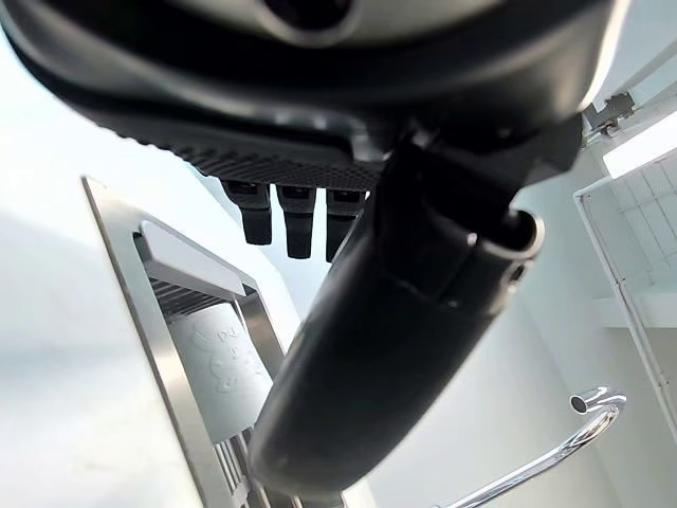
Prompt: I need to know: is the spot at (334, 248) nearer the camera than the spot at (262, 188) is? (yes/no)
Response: no

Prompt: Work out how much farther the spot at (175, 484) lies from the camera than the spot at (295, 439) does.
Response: It's 7.3 cm deeper.

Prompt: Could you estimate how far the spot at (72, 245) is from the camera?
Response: About 15.5 cm.

